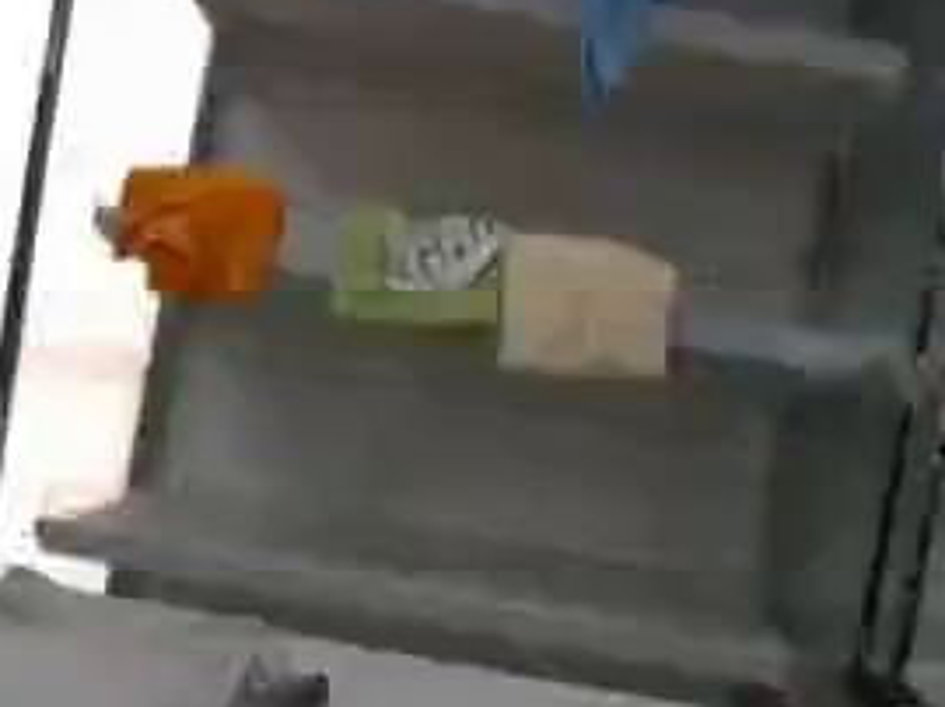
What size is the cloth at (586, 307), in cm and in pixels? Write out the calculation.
True span ≈ 18.9 cm
Opposite edges: (502, 300), (669, 314)
Span in pixels = sqrt((669 - 502)^2 + (314 - 300)^2) = 168 px
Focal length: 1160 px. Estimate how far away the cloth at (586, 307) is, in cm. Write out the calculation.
Depth = focal length * true span / span in pixels = 1160 * 18.9 / 168 = 130.5 cm
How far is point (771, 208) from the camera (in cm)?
168.7
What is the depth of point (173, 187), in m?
1.28
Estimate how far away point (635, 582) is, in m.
1.56
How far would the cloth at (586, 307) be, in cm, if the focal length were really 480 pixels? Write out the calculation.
Depth = focal length * true span / span in pixels = 480 * 18.9 / 168 = 54.0 cm
